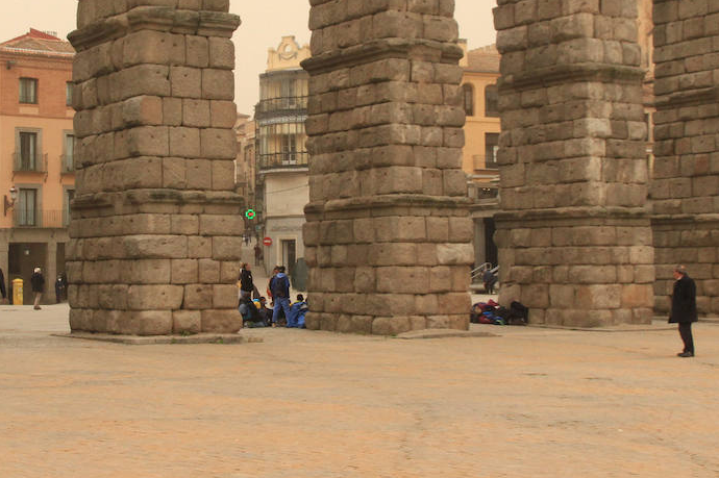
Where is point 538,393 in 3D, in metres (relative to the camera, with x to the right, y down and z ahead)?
(1.47, 1.28, 10.38)

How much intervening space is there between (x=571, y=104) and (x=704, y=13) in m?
4.31

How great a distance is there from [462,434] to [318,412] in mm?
1338

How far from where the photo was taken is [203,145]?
15755mm

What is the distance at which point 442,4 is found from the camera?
1795 cm

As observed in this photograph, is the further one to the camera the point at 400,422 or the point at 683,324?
the point at 683,324

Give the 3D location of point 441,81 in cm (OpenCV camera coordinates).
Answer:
(117, -225, 1788)

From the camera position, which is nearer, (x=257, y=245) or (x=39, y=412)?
(x=39, y=412)

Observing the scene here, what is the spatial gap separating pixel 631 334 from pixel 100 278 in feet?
26.0

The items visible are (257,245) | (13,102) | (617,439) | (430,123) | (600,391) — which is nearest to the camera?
(617,439)

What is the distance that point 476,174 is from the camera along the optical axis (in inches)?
2162

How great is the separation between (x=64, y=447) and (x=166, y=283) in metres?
8.40

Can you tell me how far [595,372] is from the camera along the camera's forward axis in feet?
40.6

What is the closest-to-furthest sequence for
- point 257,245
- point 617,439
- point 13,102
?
point 617,439, point 13,102, point 257,245

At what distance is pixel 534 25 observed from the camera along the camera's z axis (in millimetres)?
20038

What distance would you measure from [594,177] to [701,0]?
16.4ft

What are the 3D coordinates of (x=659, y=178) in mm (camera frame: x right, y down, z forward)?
(5490, -1110, 23149)

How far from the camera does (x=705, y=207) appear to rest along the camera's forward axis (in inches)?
876

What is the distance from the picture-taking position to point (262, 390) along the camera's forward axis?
10.3m

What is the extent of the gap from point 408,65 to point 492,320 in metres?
5.01

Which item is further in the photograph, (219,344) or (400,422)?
(219,344)

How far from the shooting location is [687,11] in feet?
73.8

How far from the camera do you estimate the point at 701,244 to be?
2227 cm
